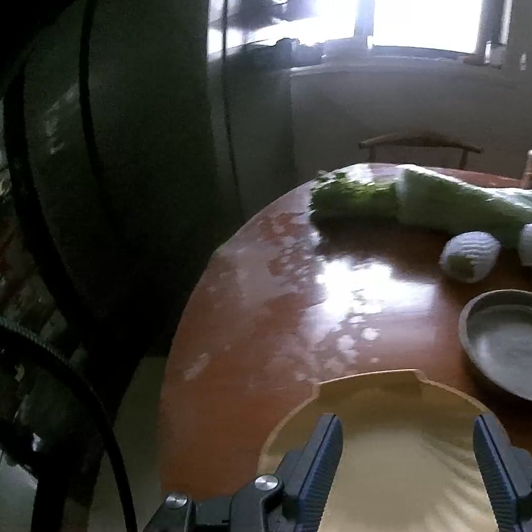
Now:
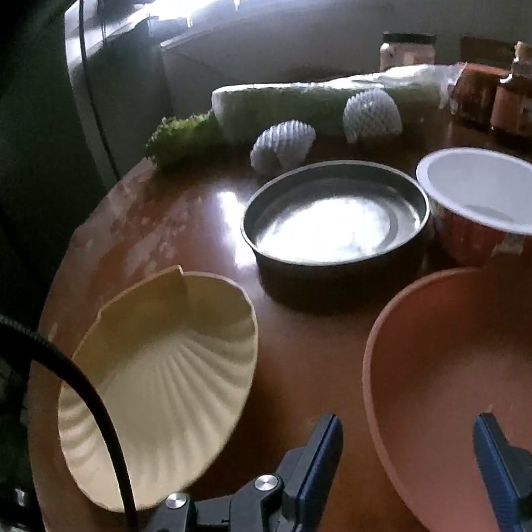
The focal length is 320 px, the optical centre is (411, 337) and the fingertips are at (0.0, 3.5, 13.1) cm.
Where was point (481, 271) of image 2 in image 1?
out of view
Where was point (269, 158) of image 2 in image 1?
[461, 264]
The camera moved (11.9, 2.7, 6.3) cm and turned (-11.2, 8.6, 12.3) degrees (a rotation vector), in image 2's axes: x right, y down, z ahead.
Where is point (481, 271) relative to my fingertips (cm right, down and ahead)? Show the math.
In image 1: out of view, so can't triangulate
Estimated depth ≈ 17.0 cm
Right of the camera ≈ 3.9 cm
Down from the camera ≈ -3.6 cm
Offset = (right, down, depth) − fingertips = (3.9, -3.6, 17.0) − (0.0, 3.5, 13.1) = (3.9, -7.1, 3.9) cm
Is that point where the fingertips would close? no
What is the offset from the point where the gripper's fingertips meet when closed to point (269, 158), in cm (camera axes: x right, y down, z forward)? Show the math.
In image 1: (461, 264)
Lens distortion: too large to triangulate
Estimated depth ≈ 24.5 cm
Right of the camera ≈ -13.4 cm
Down from the camera ≈ -17.0 cm
Offset = (right, down, depth) − fingertips = (-13.4, -17.0, 24.5) − (0.0, 3.5, 13.1) = (-13.4, -20.5, 11.4) cm
Is that point where the fingertips would close? no
